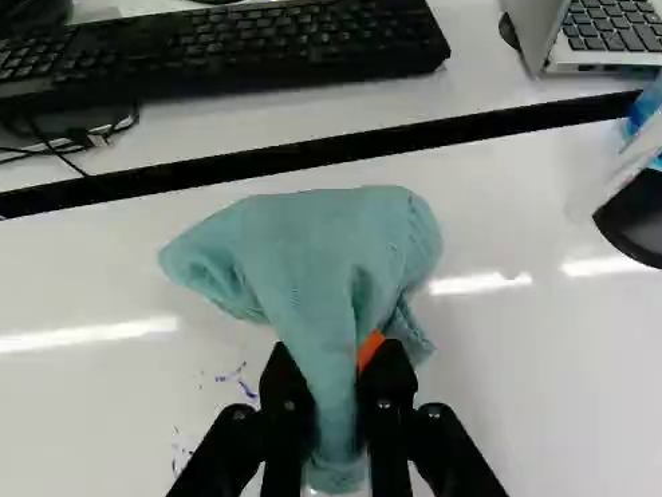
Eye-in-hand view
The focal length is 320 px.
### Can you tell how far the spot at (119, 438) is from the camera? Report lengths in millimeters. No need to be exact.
186

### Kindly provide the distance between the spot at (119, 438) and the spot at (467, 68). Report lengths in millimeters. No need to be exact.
406

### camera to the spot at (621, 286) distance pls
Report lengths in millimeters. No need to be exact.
213

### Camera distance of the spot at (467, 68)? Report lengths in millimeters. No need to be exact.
316

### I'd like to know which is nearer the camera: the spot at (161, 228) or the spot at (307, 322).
spot at (307, 322)

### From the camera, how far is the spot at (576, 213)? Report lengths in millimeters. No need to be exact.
240

